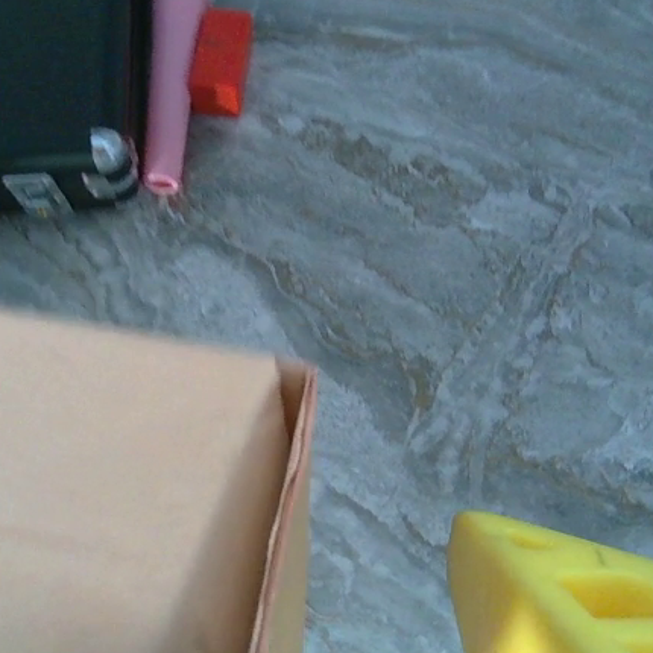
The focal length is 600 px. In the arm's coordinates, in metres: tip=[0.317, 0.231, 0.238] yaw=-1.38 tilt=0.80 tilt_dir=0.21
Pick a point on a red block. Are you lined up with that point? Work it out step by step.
Red block: pixel (222, 64)
Going straight down, the gripper lands at: (286, 543)
Error right in the image ≈ -0.031 m
Error up in the image ≈ 0.274 m
Image right, in the arm's axes = (cos(yaw), sin(yaw)) = (cos(-1.38), sin(-1.38)) = (0.190, -0.982)
Image up, in the arm's axes = (-sin(yaw), cos(yaw)) = (0.982, 0.190)
Move = error right × image right + error up × image up = -0.031 × (0.190, -0.982) + 0.274 × (0.982, 0.190) = (0.263, 0.083) m
Goal = tip + move = (0.317, 0.231) + (0.263, 0.083) = (0.580, 0.314) m
Distance to move = √(0.263² + 0.083²) = 0.276 m
Lined up (within 0.02 m)? 0.276 ≥ 0.02, so no
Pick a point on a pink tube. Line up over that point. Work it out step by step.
Pink tube: pixel (170, 85)
Going straight down, the gripper lands at: (286, 543)
Error right in the image ≈ -0.062 m
Error up in the image ≈ 0.259 m
Image right, in the arm's axes = (cos(yaw), sin(yaw)) = (cos(-1.38), sin(-1.38)) = (0.190, -0.982)
Image up, in the arm's axes = (-sin(yaw), cos(yaw)) = (0.982, 0.190)
Move = error right × image right + error up × image up = -0.062 × (0.190, -0.982) + 0.259 × (0.982, 0.190) = (0.243, 0.110) m
Goal = tip + move = (0.317, 0.231) + (0.243, 0.110) = (0.560, 0.341) m
Distance to move = √(0.243² + 0.110²) = 0.267 m
Lined up before moving (within 0.02 m)? 0.267 ≥ 0.02, so no
